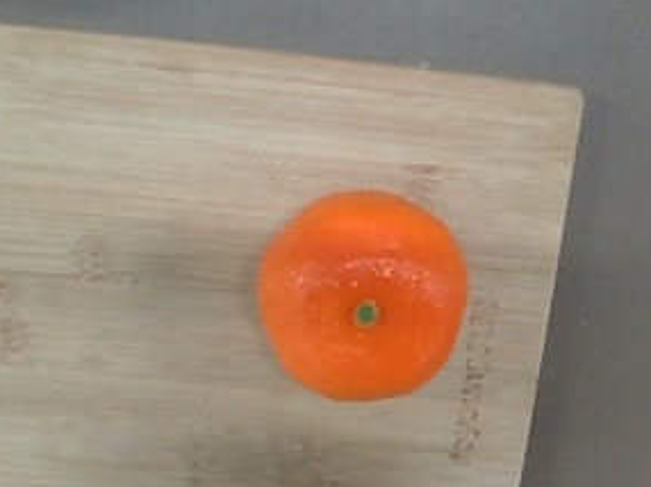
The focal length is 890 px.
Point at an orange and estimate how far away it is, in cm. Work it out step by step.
Pixel: (363, 274)
Endpoints: (258, 295), (465, 295)
Size in the image = 465 − 258 = 207 px
Physical size ≈ 7.0 cm
Distance from the camera = focal length × physical size / size in the image = 890 × 7.0 / 207 = 30.1 cm
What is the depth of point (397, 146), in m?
0.33
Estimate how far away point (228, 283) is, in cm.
34.2
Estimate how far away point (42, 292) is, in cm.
34.0
